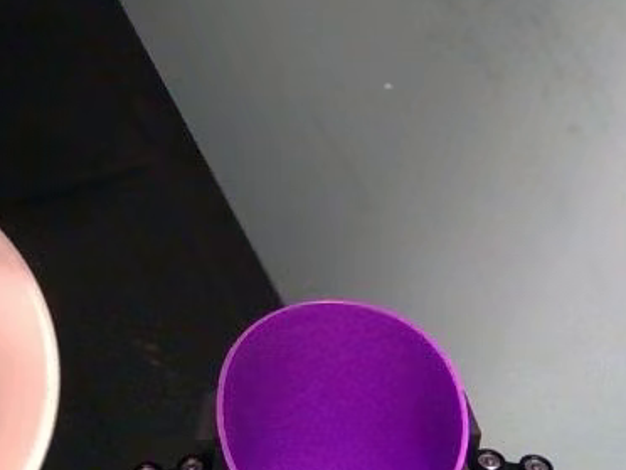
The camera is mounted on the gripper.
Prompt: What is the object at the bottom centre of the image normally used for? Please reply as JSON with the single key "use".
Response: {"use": "holding drinks or other contents"}

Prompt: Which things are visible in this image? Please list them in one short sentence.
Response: A purple cup-like container, part of a pink rounded object, a grey surface, a black area and parts of the gripper are visible.

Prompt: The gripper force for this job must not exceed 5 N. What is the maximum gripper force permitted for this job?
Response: 5 N

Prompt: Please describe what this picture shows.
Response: The picture shows a round purple cup-like container at the gripper, above a grey surface beside a black area, with part of a pink rounded object at the left edge.

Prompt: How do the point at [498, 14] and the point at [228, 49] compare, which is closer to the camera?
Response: The point at [498, 14] is nearer.

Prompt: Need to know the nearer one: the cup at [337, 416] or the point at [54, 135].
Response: The cup at [337, 416] sits closer.

